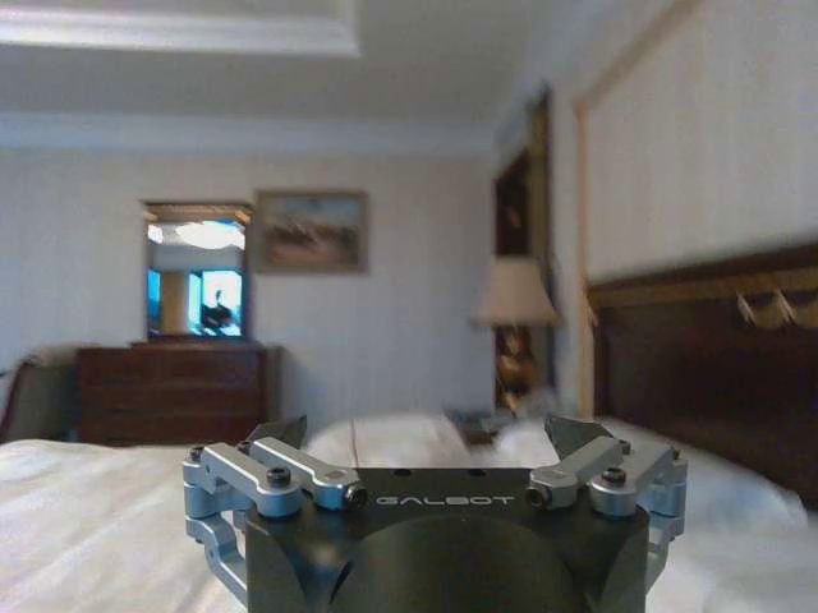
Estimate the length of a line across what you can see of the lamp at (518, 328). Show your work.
Real size ≈ 60.7 cm
Edge pixels: (496, 259), (535, 380)
Size in pixels = √((535 - 496)² + (380 - 259)²) = 127 px
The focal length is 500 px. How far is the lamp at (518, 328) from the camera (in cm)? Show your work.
Distance from the camera = focal length · real size / size in pixels = 500 · 60.7 / 127 = 239.0 cm
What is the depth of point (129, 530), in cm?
94.7
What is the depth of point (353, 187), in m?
3.675
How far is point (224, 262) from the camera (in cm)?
356.6
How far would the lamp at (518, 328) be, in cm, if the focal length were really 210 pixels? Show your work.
Distance from the camera = focal length · real size / size in pixels = 210 · 60.7 / 127 = 100.4 cm
